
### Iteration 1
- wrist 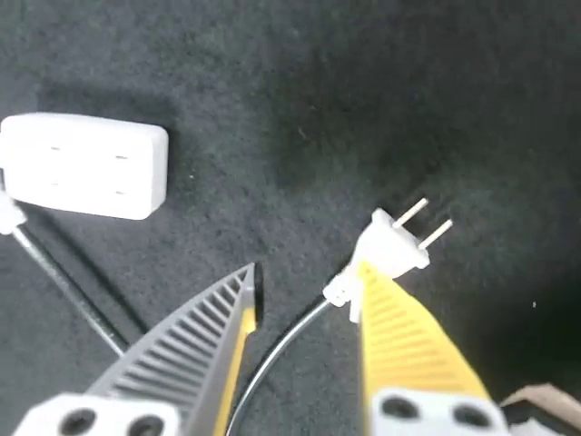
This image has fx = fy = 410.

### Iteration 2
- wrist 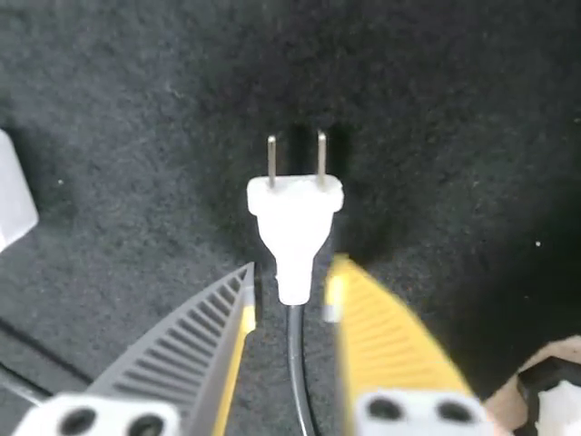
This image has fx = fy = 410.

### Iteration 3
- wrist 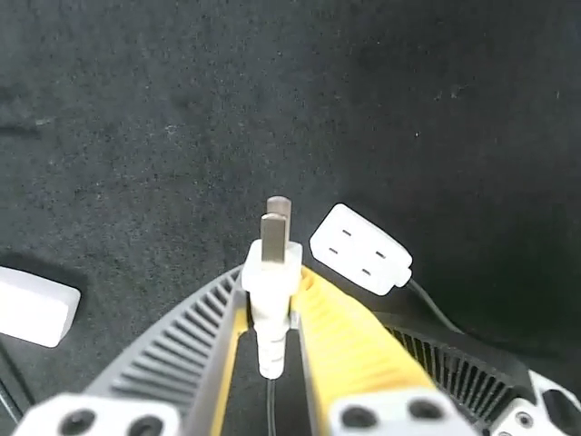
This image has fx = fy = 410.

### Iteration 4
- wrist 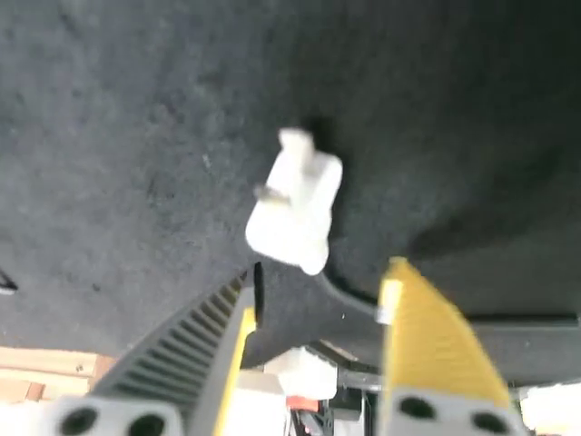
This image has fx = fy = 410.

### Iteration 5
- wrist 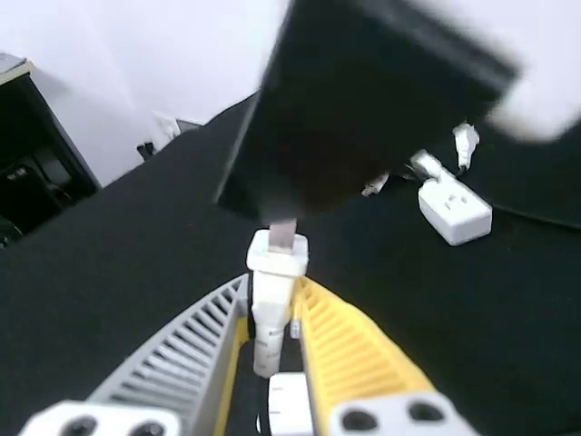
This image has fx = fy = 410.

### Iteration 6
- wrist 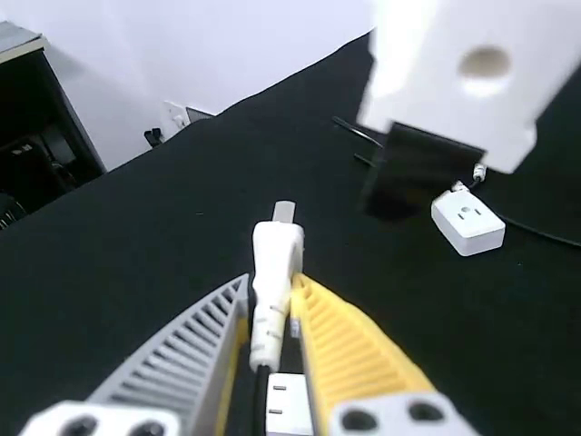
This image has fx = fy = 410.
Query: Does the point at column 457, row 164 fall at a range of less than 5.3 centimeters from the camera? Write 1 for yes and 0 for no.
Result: 0
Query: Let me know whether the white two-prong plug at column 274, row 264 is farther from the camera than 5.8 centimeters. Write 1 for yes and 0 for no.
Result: 1
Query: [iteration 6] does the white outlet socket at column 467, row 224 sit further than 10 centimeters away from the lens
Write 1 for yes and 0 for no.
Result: 1
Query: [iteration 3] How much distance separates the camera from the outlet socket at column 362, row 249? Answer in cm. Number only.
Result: 21.9
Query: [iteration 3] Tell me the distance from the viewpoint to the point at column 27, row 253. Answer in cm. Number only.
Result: 23.1
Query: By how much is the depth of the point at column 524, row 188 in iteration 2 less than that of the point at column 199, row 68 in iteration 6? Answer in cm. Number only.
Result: 115.4
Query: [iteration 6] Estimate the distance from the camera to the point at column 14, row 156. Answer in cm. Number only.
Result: 142.8
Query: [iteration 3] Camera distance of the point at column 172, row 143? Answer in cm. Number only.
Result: 21.6
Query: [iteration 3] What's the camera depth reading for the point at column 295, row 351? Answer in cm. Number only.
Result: 25.1
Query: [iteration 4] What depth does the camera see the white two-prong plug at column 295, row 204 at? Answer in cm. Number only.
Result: 10.1
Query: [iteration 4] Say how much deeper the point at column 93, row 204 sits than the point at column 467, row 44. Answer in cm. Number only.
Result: 5.3
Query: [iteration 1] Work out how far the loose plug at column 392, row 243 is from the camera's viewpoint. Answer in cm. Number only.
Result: 14.4
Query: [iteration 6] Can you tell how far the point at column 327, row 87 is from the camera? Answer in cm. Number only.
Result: 55.7
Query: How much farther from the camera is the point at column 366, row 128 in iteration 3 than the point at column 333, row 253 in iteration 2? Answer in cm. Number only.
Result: 9.2
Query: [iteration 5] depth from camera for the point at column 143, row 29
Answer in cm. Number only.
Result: 121.7
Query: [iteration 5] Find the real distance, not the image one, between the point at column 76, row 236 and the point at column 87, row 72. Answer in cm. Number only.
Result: 123.1
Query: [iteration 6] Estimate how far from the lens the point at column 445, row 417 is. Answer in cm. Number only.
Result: 7.3
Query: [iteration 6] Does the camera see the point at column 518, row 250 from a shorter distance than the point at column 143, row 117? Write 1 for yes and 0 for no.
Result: 1
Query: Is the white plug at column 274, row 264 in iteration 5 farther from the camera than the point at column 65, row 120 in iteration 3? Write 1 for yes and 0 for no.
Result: 0
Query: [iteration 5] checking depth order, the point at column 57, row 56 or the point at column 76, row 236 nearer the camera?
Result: point at column 76, row 236
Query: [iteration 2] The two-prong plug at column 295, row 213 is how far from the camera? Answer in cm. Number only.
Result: 10.5
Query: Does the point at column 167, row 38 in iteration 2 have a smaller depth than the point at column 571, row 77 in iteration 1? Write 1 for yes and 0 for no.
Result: 1
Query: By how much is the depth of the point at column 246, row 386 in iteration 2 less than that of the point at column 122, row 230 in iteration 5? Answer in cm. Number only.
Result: 26.4
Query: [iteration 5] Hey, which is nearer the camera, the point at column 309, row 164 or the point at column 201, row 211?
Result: point at column 309, row 164
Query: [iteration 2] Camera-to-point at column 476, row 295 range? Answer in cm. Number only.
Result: 12.7
